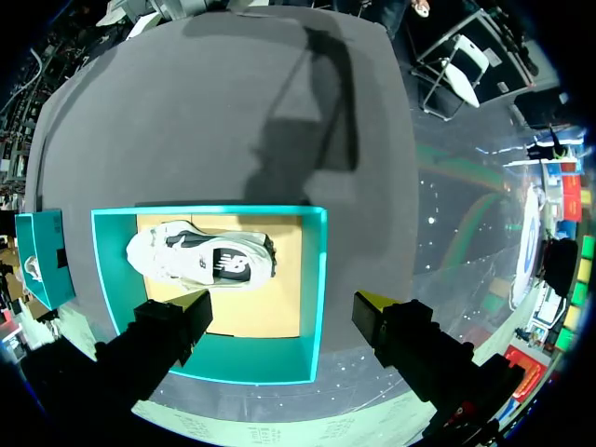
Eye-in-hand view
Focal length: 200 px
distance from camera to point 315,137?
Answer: approx. 36.4 cm
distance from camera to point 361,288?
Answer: approx. 40.3 cm
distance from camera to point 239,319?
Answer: approx. 37.4 cm
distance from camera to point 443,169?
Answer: approx. 121.4 cm
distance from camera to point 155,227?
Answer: approx. 29.3 cm
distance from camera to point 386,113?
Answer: approx. 37.4 cm
